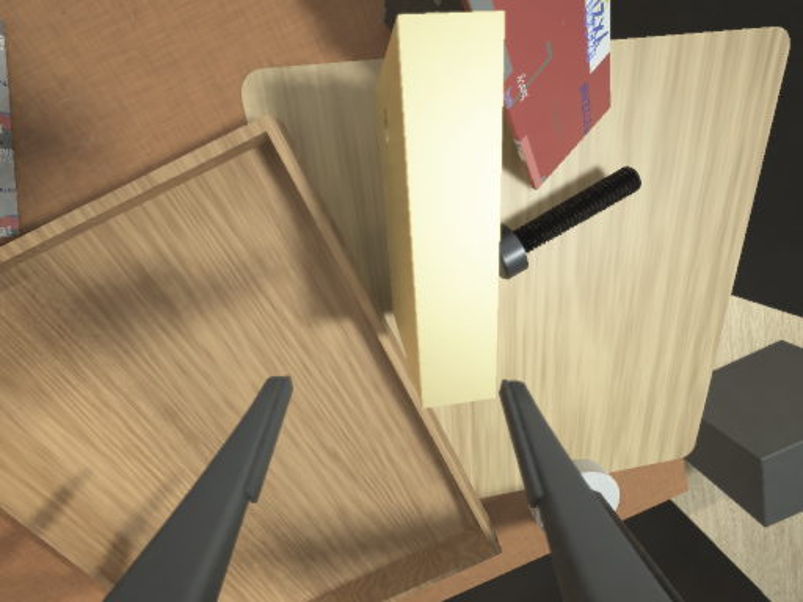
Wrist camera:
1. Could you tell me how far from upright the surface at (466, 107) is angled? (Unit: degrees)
90
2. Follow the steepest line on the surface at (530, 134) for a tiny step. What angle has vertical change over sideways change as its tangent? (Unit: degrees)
39
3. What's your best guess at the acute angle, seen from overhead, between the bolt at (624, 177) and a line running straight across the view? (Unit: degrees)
29
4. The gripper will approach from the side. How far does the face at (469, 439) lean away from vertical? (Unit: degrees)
90
